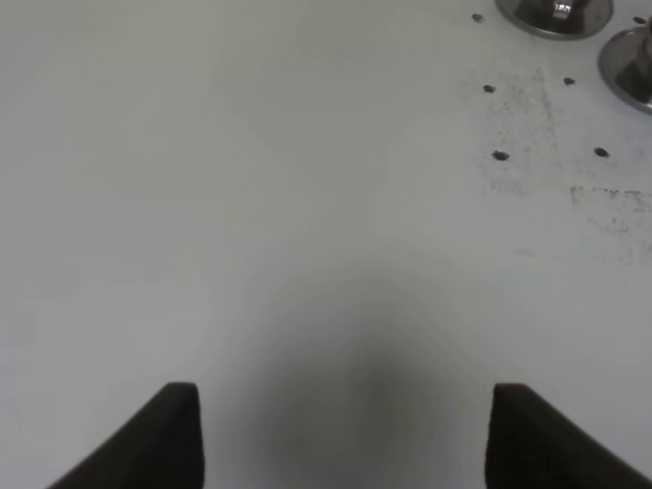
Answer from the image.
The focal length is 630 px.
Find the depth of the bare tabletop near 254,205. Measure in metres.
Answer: 0.391 m
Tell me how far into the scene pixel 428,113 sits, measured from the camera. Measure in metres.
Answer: 0.443 m
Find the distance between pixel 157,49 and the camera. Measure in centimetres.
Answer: 47.0 cm
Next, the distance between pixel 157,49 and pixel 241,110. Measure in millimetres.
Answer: 88 mm
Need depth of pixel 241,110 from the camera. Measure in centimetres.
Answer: 43.7 cm
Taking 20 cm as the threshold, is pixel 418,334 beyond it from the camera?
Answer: yes
